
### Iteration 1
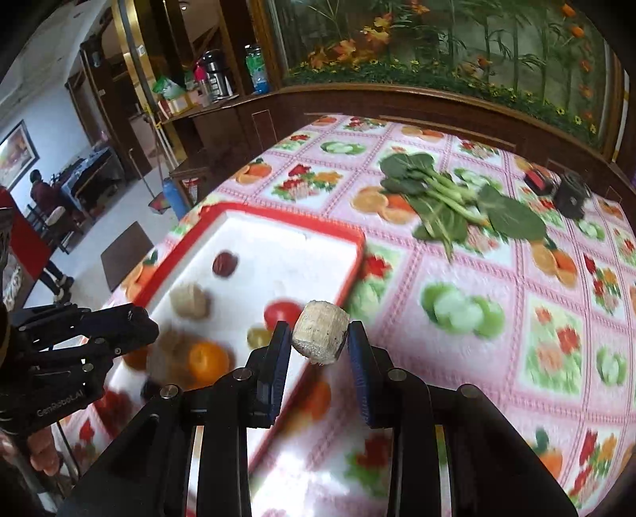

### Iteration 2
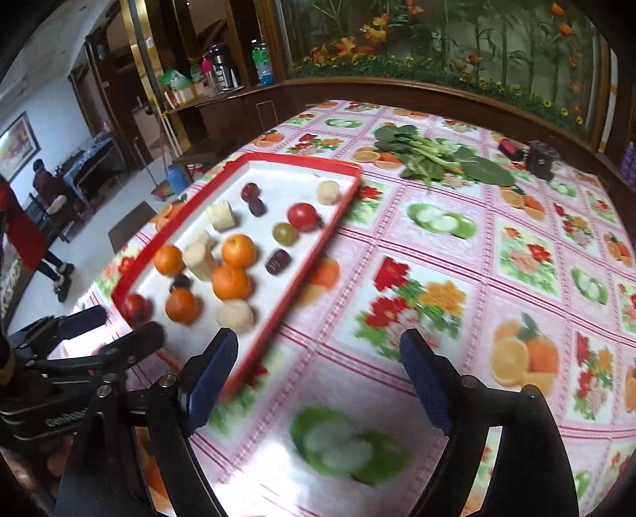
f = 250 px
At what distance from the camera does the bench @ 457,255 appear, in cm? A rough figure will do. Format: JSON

{"estimate_cm": 22}

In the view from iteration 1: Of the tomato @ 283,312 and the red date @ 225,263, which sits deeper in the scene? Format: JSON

{"estimate": "red date"}

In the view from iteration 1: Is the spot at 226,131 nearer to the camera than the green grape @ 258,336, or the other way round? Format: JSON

{"estimate": "green grape @ 258,336"}

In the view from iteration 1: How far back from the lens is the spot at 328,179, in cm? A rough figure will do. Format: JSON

{"estimate_cm": 34}

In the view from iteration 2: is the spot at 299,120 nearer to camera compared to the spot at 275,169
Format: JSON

{"estimate": false}

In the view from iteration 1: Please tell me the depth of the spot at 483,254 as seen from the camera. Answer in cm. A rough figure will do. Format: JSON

{"estimate_cm": 22}

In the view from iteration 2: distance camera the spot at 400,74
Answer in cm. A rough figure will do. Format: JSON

{"estimate_cm": 87}

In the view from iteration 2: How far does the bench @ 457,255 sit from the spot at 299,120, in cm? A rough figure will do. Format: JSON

{"estimate_cm": 46}

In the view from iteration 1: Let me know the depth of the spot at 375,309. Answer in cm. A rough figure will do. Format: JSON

{"estimate_cm": 21}

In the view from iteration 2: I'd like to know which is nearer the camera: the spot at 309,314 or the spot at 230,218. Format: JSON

{"estimate": "spot at 309,314"}

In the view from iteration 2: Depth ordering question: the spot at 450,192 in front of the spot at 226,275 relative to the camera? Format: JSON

{"estimate": false}

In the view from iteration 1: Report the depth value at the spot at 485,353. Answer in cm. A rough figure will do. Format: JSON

{"estimate_cm": 16}

